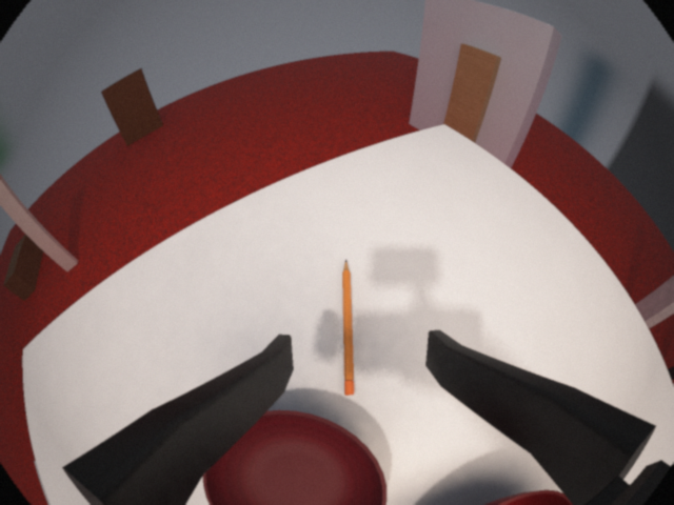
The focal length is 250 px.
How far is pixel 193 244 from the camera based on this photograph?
0.882 feet

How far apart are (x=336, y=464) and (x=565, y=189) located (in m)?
2.506

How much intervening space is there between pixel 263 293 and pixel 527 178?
213.2 cm

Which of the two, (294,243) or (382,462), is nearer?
(382,462)

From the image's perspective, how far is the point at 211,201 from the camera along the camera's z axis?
4.476ft

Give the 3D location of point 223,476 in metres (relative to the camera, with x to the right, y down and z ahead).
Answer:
(-0.088, 0.174, 0.121)

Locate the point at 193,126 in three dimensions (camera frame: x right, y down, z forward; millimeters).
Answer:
(-1517, -1328, 2064)

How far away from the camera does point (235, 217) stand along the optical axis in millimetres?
291

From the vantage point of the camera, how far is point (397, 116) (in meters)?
1.956

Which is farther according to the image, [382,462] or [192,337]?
[192,337]

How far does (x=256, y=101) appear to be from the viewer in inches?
89.97

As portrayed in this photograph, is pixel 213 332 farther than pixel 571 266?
No

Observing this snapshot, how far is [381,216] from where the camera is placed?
0.939 ft

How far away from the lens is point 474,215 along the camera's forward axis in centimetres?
28.8

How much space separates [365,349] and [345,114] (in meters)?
2.206

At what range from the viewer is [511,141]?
1168 mm

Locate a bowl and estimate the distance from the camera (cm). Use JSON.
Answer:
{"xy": [296, 465], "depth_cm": 14.1}

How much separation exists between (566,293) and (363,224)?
0.929 feet

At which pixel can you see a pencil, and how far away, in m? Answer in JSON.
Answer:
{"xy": [348, 331], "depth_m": 0.203}
